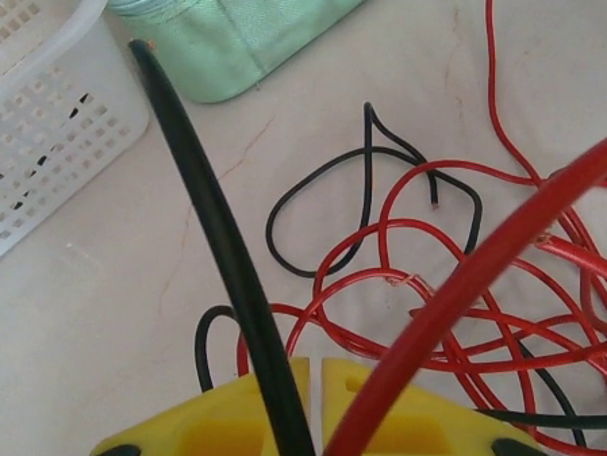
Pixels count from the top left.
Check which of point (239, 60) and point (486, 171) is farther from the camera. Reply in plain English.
That would be point (239, 60).

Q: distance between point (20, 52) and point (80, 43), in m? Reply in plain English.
My estimate is 0.234 meters.

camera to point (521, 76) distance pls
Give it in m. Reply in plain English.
Approximately 0.265 meters.

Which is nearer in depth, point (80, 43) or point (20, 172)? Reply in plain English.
The closer one is point (80, 43).

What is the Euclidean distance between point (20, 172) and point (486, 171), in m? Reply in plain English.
Approximately 0.243 meters.

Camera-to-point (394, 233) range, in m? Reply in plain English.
The depth is 0.254 meters.

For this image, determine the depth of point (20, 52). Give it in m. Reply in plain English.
0.432 meters or so.

